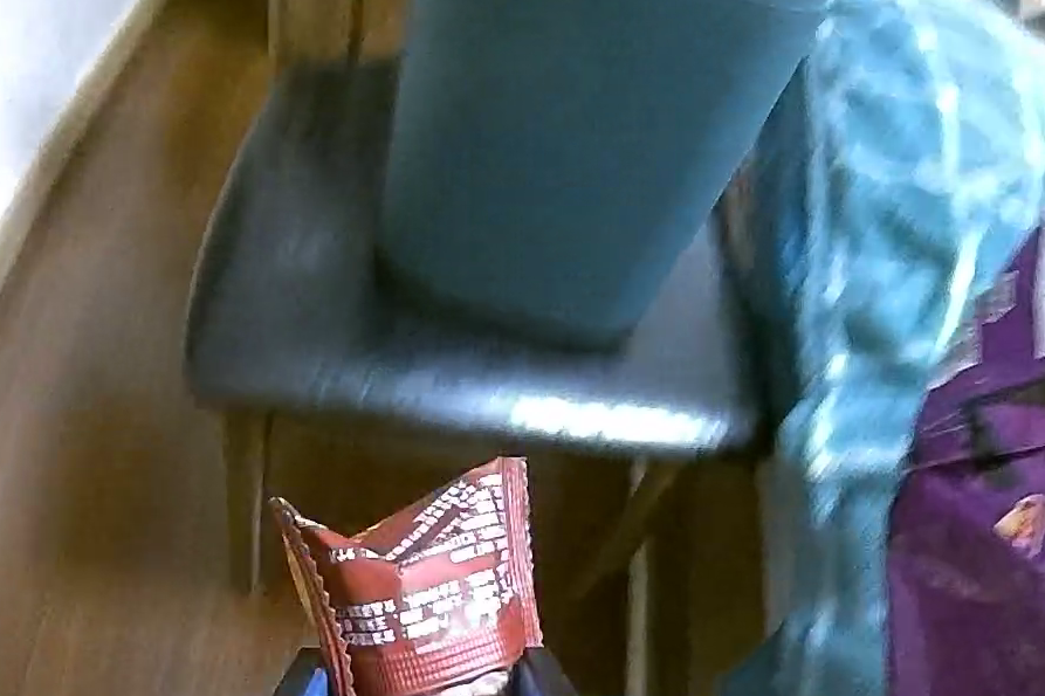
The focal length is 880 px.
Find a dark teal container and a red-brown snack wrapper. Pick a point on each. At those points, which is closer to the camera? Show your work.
Dark teal container: at (617, 12), depth ≈ 37.2 cm
Red-brown snack wrapper: at (421, 608), depth ≈ 13.2 cm
Comparison: 13.2 < 37.2
Closer: red-brown snack wrapper
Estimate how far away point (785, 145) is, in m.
0.674
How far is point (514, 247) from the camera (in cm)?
52.5
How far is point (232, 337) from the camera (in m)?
0.566
